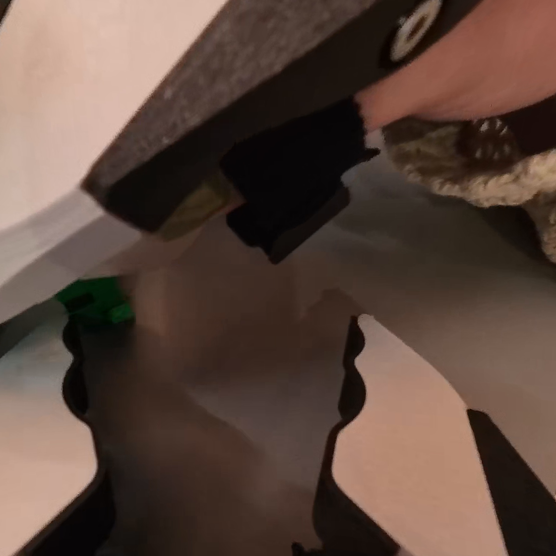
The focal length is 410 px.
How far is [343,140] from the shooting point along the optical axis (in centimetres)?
7.0

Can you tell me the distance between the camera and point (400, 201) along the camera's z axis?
0.19m

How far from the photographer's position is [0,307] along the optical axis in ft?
0.18

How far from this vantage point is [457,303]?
17.6cm

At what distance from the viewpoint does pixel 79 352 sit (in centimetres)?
10.7

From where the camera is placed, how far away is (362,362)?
0.10 meters

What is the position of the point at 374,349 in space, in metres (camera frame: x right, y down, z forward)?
(0.024, 0.020, 0.110)

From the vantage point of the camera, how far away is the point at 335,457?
0.244ft

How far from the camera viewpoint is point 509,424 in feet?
0.52

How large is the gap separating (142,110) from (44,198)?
0.048ft

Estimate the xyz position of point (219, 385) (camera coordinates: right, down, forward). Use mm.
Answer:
(-21, 39, 137)

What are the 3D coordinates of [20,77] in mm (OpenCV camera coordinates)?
(-29, -22, 46)

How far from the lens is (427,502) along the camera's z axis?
0.07 metres
